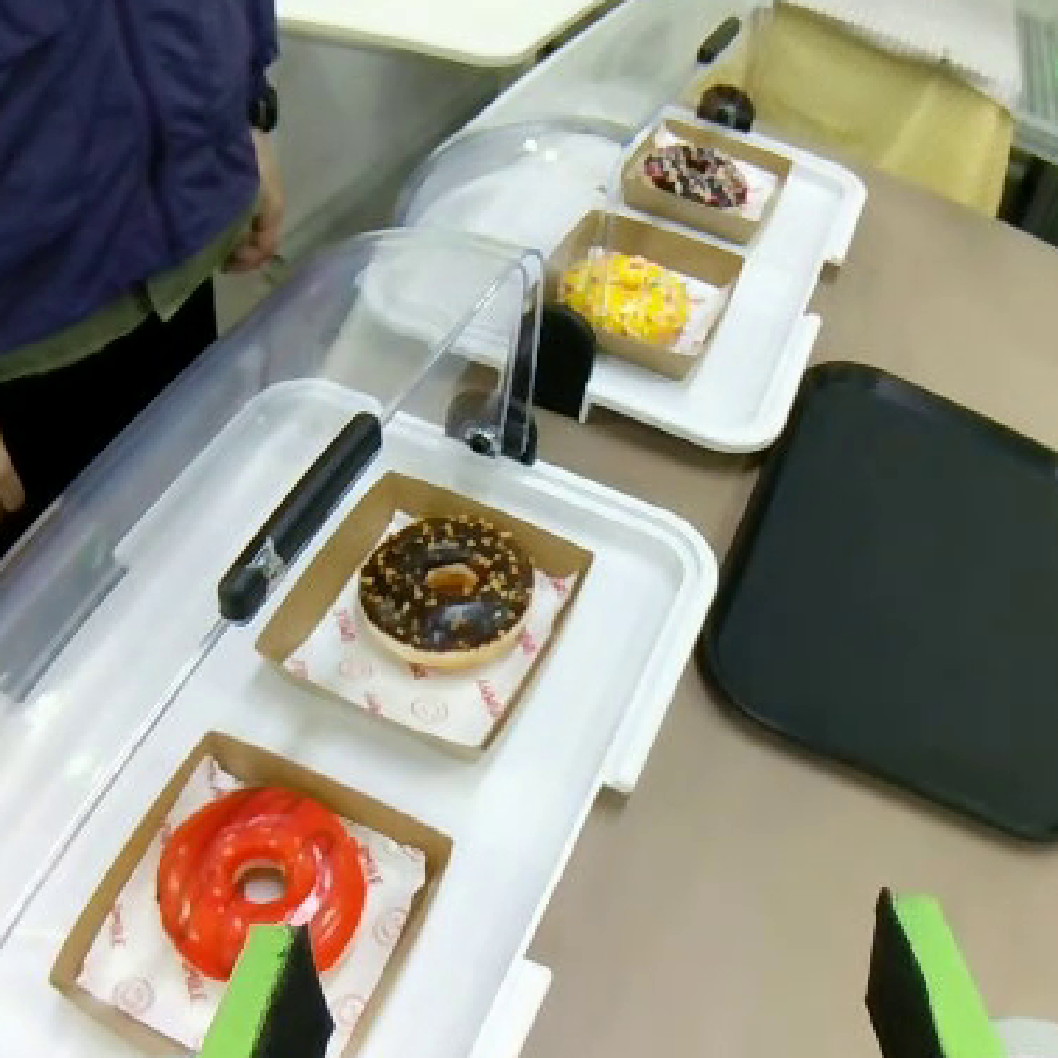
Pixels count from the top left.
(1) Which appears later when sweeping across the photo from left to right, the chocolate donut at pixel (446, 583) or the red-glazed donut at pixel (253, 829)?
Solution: the chocolate donut
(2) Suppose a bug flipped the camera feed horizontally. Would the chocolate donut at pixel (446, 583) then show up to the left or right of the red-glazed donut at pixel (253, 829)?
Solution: left
